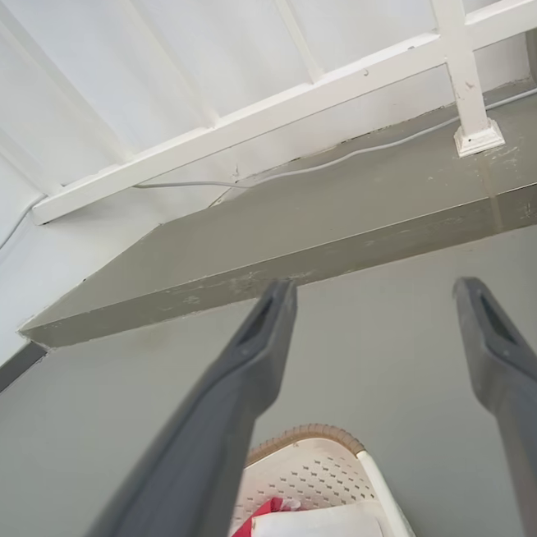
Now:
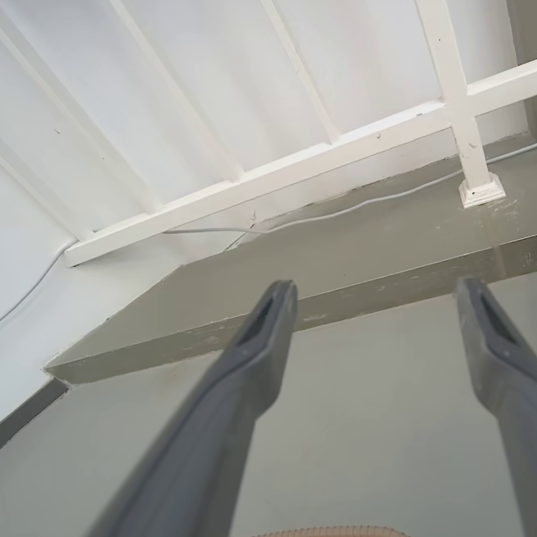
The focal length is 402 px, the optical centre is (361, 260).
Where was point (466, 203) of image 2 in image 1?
[462, 151]
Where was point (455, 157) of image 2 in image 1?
[451, 105]
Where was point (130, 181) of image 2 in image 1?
[96, 128]
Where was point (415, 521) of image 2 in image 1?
[401, 483]
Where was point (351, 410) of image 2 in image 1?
[335, 370]
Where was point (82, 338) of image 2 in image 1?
[58, 300]
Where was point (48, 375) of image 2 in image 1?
[24, 338]
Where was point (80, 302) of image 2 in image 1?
[53, 262]
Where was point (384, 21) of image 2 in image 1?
out of view
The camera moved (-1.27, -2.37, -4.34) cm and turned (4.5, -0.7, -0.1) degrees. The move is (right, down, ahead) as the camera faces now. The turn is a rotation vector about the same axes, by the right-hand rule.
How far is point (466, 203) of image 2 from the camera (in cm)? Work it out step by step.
Match in image 1: (462, 151)
Lens distortion: small
Without the rotation = (462, 151) rotated by (-4.5, 0.7, 0.1) degrees = (466, 184)
Shift in y = 184 − 203 = -19 px
Pixels from centre = 184 − 260 = -76 px
Depth = (focal length × move down − pixels from centre × move ahead) / shift = (402 × (-2.37) − (-76) × (-4.34)) / (-19) = (-952.74 − 329.84) / (-19) = -1282.58 / (-19) = 67.5 cm
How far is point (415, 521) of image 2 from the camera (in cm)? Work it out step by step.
Match in image 1: (401, 483)
Lens distortion: small
Without the rotation = (401, 483) rotated by (-4.5, 0.7, 0.1) degrees = (408, 527)
Shift in x = 408 − 415 = -7 px, too small to triangulate
Estimated depth ≈ 43.0 cm
